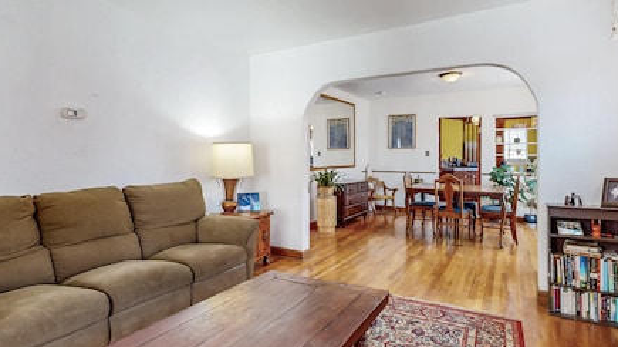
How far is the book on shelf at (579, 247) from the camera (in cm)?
267.0
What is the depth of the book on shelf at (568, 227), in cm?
274.6
